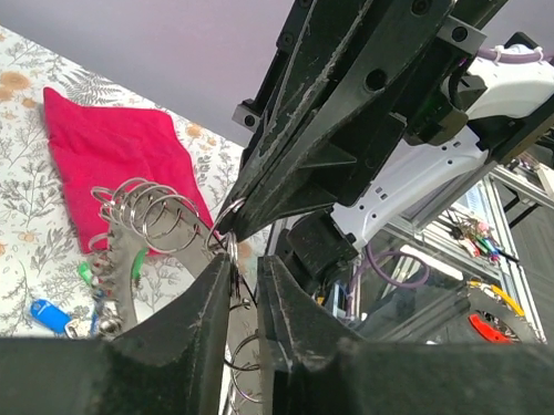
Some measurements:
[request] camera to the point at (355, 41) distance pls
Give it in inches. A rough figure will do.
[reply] 7 inches
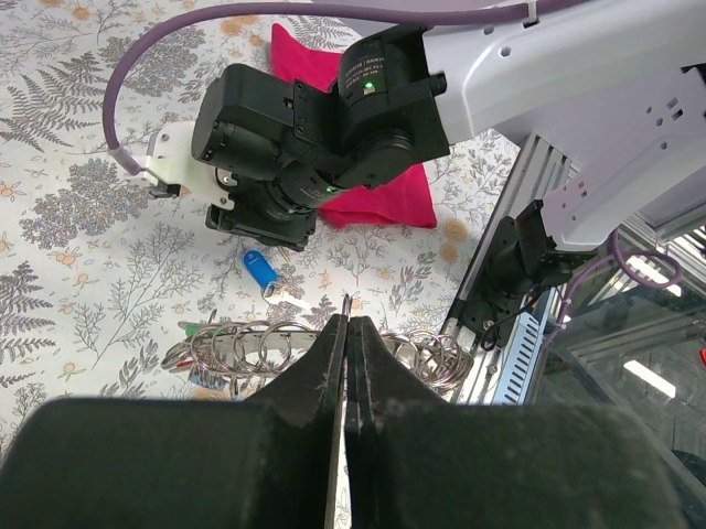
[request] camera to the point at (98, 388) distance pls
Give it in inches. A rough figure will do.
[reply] 15 inches
